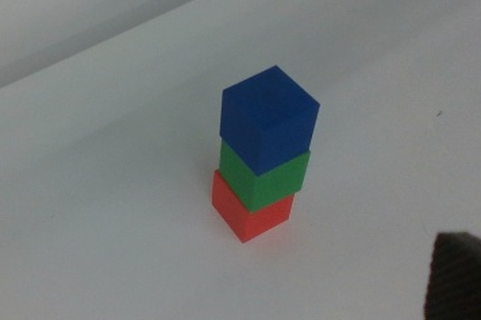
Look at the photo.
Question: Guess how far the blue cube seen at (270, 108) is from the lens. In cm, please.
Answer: 42.1 cm

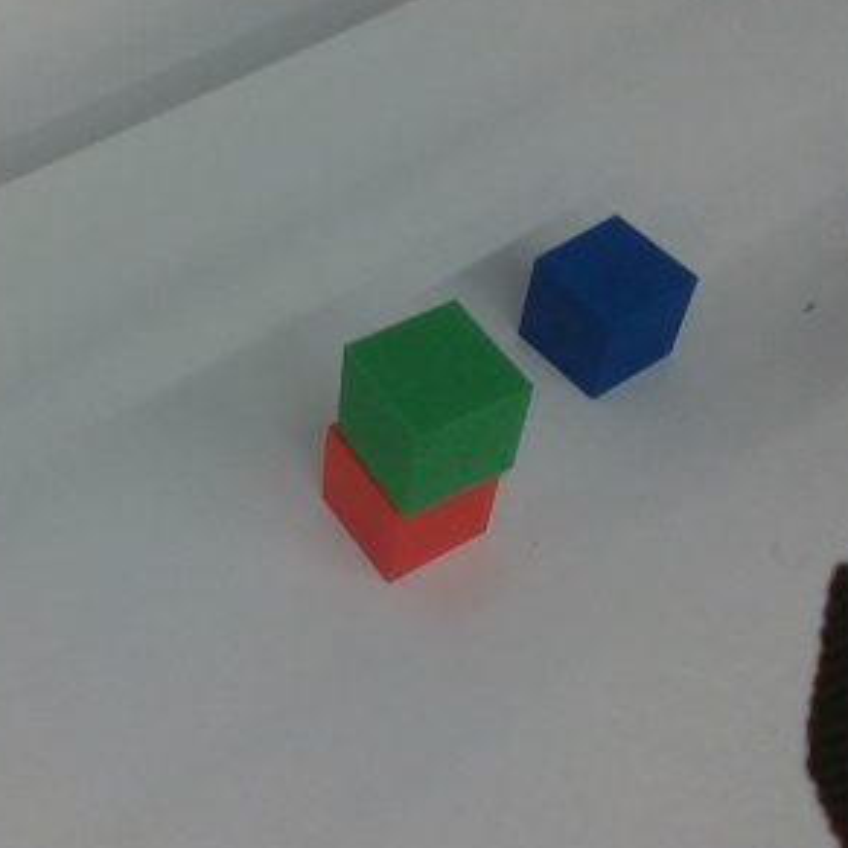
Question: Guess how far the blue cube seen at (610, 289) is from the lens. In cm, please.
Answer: 55.5 cm

